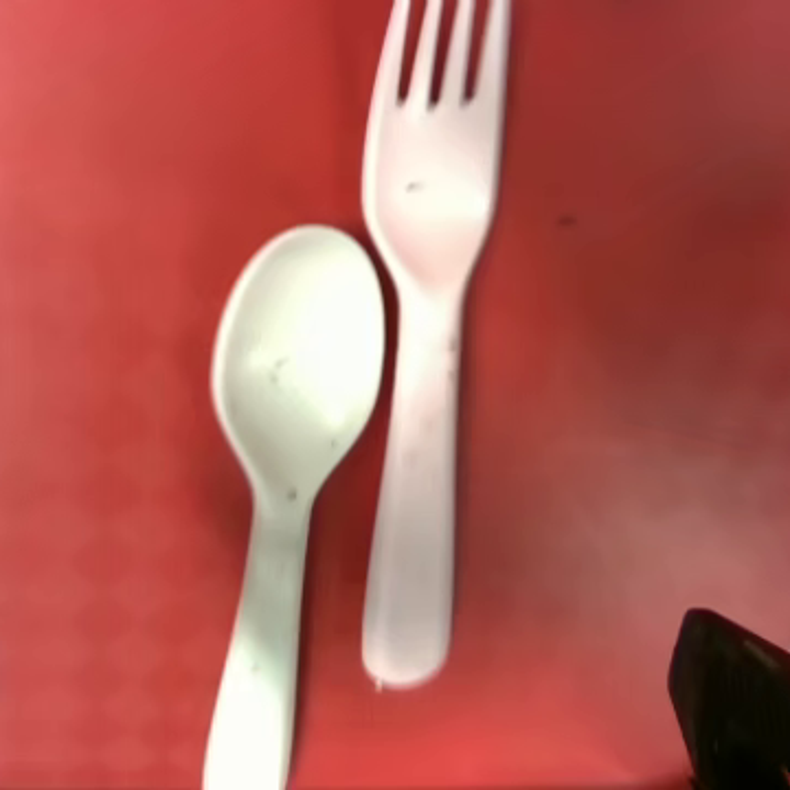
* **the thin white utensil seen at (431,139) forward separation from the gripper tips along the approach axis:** 6.9 cm.
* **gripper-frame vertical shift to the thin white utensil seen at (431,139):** Up: 5.7 cm.
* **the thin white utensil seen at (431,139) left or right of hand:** Right.
